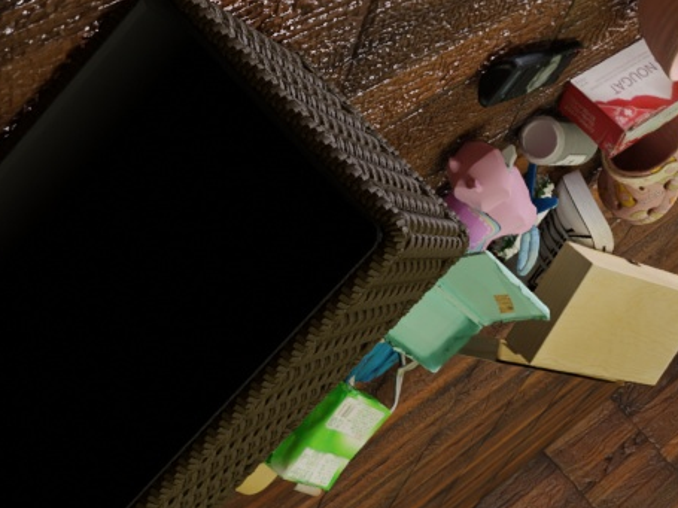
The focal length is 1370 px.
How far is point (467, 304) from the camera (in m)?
1.166
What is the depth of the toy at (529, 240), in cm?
136.9
